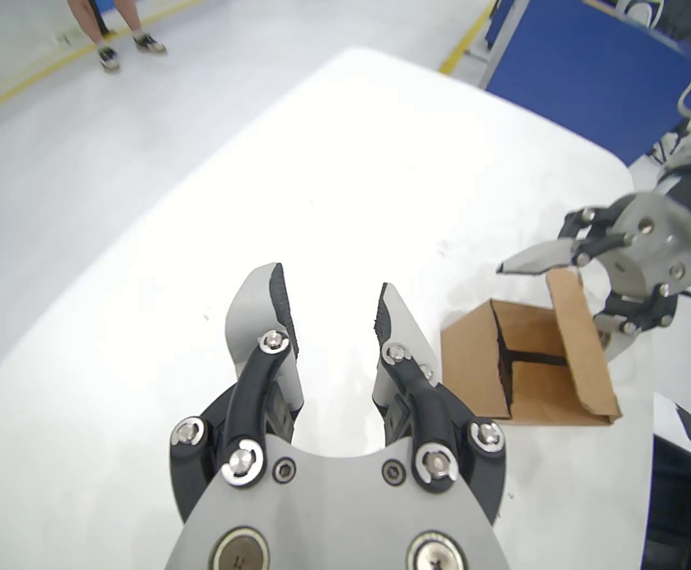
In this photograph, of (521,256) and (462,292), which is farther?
(462,292)

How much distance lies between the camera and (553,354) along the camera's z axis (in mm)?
175

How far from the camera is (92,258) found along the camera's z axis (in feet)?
3.197

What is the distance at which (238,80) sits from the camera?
5.205ft

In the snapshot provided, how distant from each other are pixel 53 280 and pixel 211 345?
1195 mm

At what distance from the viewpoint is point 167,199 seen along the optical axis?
11.63 inches

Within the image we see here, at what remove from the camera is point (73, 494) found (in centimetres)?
17.1

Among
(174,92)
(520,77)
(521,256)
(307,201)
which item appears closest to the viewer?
(521,256)

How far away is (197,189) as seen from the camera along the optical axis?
0.307 meters

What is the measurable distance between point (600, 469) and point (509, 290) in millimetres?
191

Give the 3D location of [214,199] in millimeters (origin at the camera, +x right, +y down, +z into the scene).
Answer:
(-144, -109, 303)

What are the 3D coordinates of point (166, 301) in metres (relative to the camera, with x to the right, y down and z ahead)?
(-0.163, 0.010, 0.244)

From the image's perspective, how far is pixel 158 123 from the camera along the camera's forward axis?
1.341 metres

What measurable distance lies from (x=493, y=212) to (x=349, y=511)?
386 millimetres

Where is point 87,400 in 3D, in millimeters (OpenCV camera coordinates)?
(-206, 91, 200)

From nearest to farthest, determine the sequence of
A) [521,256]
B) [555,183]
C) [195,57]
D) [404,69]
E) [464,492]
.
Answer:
[464,492] < [521,256] < [555,183] < [404,69] < [195,57]

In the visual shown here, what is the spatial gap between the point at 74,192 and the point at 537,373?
1.701 meters

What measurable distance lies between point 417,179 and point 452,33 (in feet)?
10.780

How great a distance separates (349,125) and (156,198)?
1.123 m

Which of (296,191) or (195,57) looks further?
(195,57)

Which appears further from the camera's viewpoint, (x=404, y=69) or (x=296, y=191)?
(x=404, y=69)

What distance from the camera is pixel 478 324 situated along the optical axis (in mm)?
205

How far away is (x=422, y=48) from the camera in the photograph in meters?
2.107
